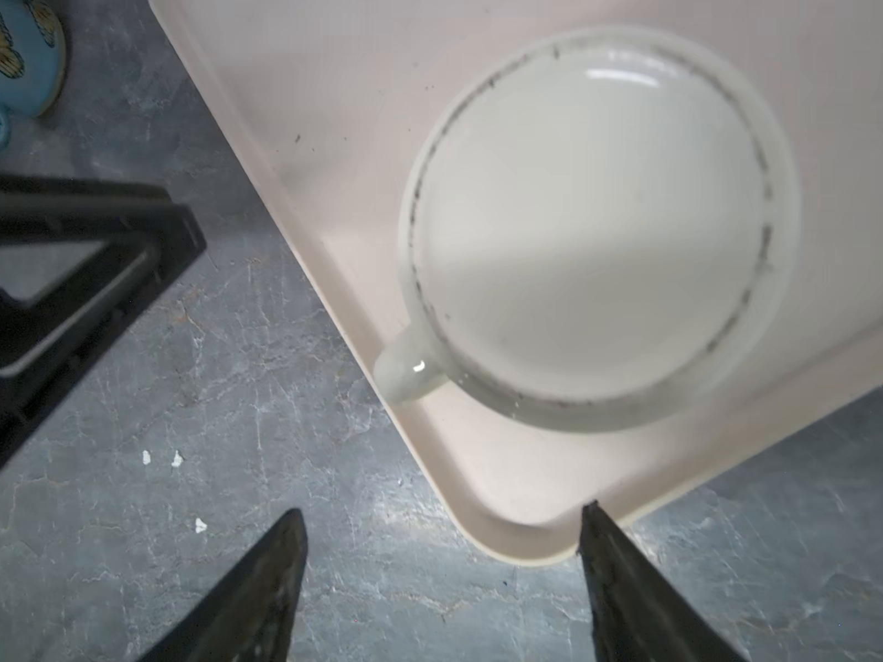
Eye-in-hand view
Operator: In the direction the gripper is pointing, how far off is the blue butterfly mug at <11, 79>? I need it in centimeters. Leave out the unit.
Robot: 23.8
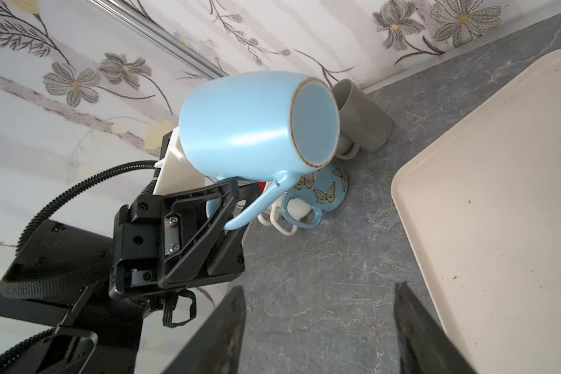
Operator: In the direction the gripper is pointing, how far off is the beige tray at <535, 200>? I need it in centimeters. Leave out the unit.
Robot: 15.4
